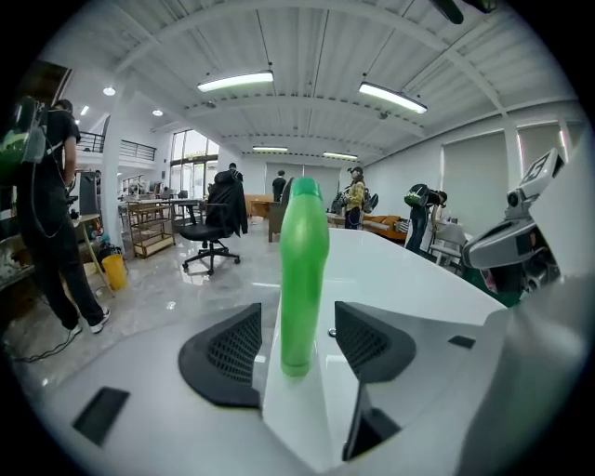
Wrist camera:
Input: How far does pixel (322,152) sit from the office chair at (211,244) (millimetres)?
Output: Looks like 4528 mm.
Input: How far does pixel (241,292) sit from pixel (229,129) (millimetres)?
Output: Looks like 4525 mm.
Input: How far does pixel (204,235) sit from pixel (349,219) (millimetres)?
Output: Looks like 2250 mm.
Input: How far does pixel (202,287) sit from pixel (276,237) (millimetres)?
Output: Looks like 1710 mm.
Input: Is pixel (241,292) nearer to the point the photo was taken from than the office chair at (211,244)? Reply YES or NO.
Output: YES.
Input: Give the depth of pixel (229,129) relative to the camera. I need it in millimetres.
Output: That's 3297 mm.
